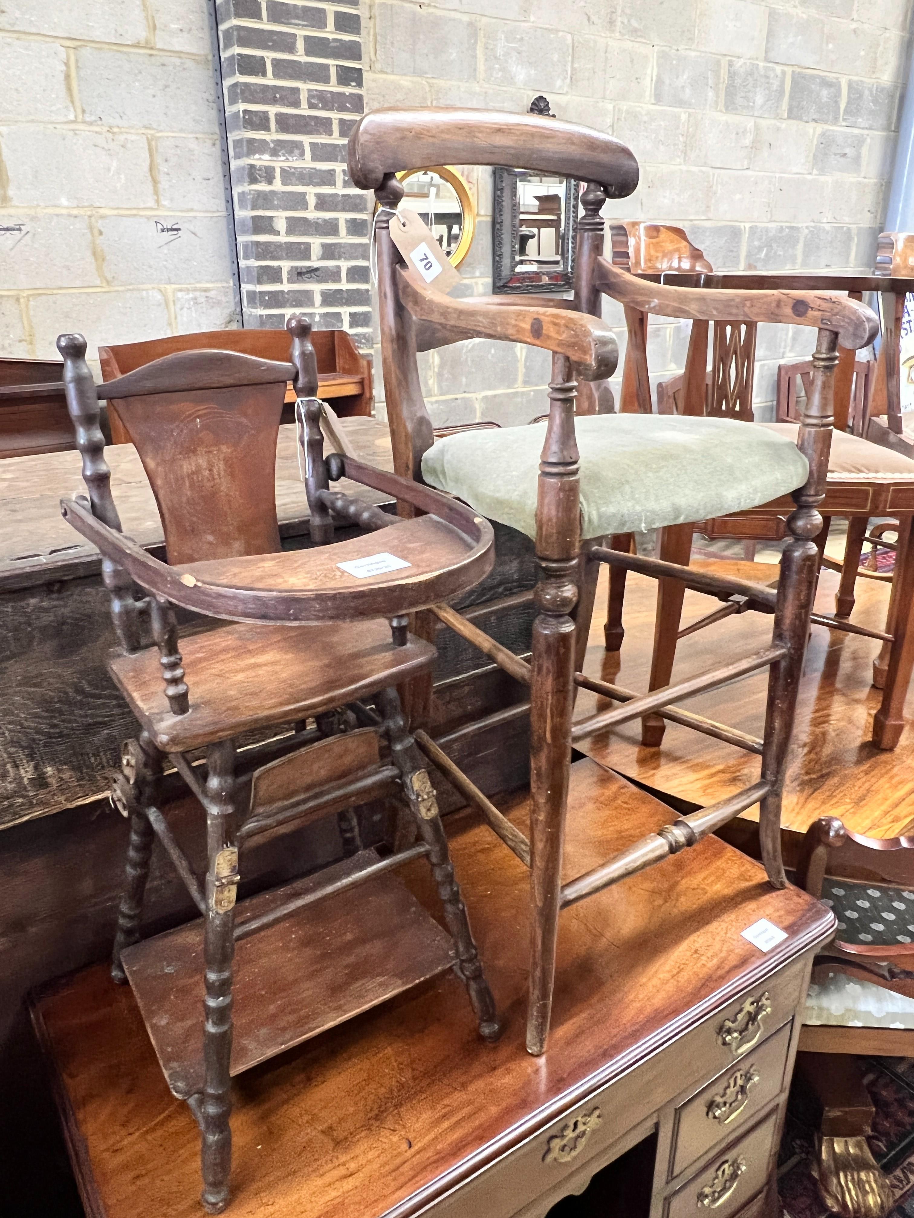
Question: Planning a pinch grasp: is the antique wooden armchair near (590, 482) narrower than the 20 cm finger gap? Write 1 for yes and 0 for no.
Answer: 0

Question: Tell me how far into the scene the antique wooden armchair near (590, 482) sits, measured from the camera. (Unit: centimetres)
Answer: 107.4 cm.

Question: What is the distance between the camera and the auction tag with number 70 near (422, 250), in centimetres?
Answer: 118.3 cm.

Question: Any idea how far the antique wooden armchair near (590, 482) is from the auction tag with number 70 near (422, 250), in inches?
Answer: 12.2 in.

